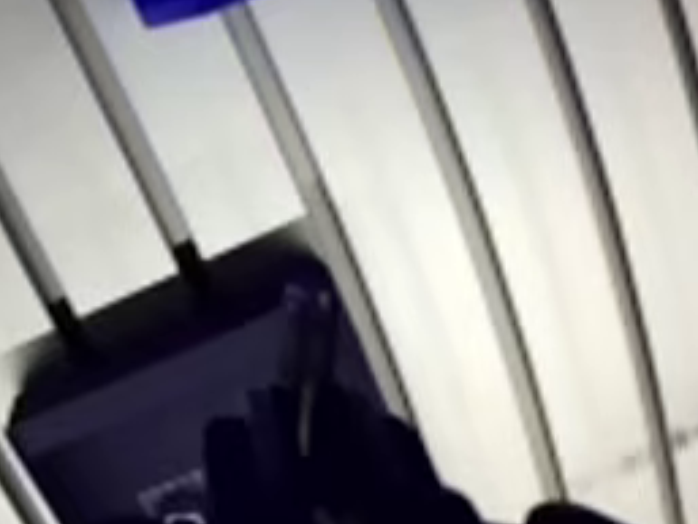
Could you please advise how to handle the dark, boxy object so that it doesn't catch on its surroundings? Grip it firmly and move it slowly, keeping it clear of the nearby bars.
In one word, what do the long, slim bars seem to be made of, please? Metal
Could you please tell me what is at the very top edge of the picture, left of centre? A bright blue piece, partly cut off
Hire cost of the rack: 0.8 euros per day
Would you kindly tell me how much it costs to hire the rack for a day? Hiring the rack costs 0.8 euros per day.
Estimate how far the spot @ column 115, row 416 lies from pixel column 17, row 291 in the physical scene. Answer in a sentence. Measured in 3D, the distance from pixel column 17, row 291 to the spot @ column 115, row 416 is 5.8 cm.
